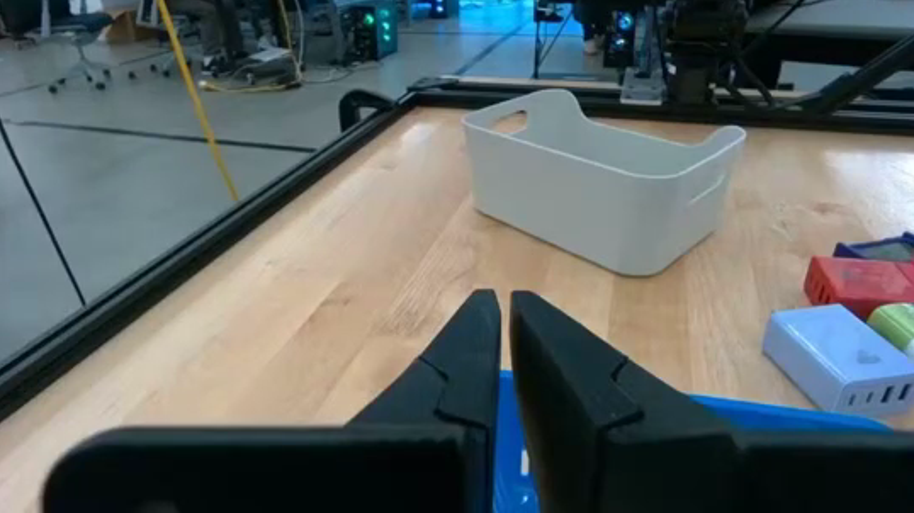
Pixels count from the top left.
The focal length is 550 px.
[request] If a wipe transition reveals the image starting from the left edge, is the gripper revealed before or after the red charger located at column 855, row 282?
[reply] before
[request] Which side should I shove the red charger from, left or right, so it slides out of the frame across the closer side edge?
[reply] left
